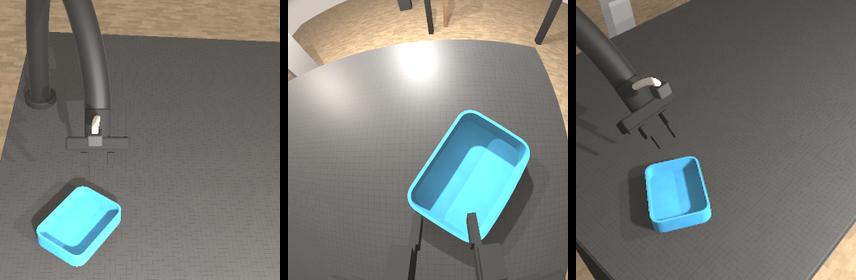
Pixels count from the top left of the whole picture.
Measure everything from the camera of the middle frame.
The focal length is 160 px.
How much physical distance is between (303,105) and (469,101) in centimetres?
44.4

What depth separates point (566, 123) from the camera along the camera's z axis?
1.102 m

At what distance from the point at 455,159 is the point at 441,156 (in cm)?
2.4

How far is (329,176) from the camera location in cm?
27.6

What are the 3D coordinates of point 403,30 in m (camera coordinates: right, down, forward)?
(-0.346, -1.429, 1.732)

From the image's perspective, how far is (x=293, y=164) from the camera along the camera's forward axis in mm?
302

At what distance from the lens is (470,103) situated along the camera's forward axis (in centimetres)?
28.0

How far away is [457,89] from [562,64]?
2.085m

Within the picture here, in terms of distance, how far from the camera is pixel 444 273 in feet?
0.644

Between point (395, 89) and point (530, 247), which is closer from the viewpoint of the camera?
point (530, 247)

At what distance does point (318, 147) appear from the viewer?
0.301 metres

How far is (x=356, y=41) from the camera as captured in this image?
1831 millimetres

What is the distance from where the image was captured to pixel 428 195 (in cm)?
23.9

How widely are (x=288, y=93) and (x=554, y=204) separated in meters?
0.794

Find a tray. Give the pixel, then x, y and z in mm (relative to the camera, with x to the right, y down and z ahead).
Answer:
(469, 174), at (65, 55, 240)

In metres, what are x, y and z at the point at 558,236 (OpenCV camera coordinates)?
(0.239, 0.174, 0.181)

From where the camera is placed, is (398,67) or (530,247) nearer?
(530,247)
